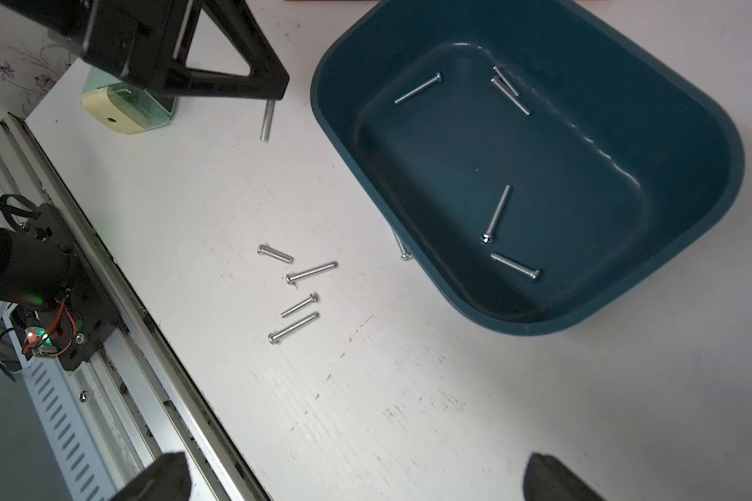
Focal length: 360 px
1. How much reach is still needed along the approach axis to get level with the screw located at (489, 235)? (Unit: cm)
Close to 18.0cm.
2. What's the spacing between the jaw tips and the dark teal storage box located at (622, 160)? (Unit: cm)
I'd put it at 27.0cm.
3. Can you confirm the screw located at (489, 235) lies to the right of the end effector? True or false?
true
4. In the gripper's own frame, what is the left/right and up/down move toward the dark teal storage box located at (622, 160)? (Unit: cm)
It's 18.7cm to the right and 4.2cm up.
